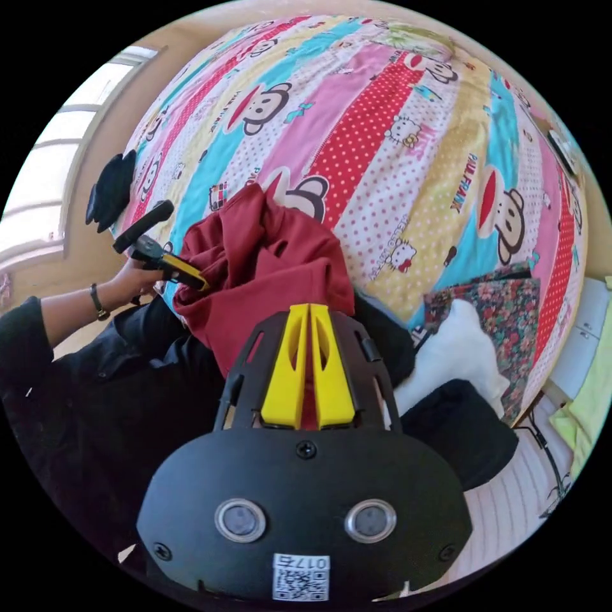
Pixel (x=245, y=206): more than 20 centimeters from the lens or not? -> Yes.
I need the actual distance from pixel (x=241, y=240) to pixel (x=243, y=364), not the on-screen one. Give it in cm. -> 24.8 centimeters.
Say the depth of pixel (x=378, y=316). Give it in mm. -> 276 millimeters.
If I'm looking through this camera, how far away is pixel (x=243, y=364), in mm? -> 78 millimeters.
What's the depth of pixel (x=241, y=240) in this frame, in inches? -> 10.6 inches.
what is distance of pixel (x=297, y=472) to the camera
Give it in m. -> 0.039 meters.
